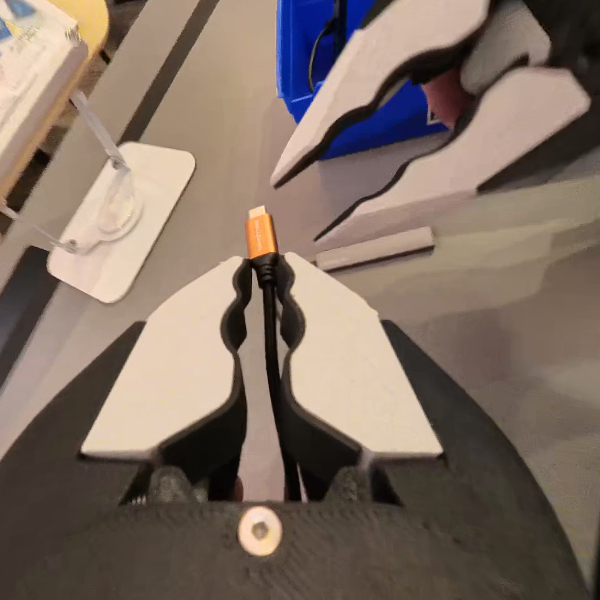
### does the spot at pixel x=297, y=496 exceed 20 centimetres in distance from the camera
no

### does the spot at pixel x=558, y=544 exceed 4.3 centimetres in distance from the camera
yes

### does the spot at pixel x=599, y=287 exceed 10 centimetres in distance from the camera
yes

